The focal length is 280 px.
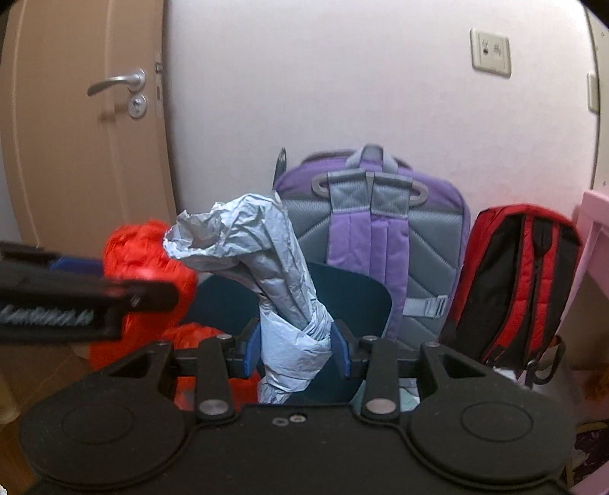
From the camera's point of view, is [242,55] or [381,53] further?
[242,55]

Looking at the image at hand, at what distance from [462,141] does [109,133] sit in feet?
2.445

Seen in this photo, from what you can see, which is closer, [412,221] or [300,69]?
[412,221]

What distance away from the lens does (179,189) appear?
659 mm

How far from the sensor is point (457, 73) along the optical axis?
1.209 ft

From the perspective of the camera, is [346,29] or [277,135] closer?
[346,29]

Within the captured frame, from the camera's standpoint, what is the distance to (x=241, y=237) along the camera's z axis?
0.342 feet

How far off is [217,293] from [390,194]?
0.245 metres

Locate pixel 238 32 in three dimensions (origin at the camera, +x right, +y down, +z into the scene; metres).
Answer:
(-0.131, -0.466, 0.441)

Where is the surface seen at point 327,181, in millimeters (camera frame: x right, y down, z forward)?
(32, -96, 345)

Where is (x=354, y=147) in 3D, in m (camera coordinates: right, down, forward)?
(0.100, -0.208, 0.500)

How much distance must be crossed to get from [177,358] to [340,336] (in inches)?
2.49

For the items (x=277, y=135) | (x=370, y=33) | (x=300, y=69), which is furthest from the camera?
(x=277, y=135)

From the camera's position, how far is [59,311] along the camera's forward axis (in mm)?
75

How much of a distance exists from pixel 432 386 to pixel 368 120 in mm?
501

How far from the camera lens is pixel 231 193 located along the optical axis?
626 mm

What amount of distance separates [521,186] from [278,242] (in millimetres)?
546

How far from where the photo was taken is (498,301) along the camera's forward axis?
0.433 metres

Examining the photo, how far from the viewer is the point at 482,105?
0.378 meters

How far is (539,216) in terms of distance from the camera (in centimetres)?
37.6

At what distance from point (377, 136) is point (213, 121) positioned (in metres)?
0.350

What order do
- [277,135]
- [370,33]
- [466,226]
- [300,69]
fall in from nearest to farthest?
1. [466,226]
2. [370,33]
3. [300,69]
4. [277,135]

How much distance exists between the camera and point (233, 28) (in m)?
0.437
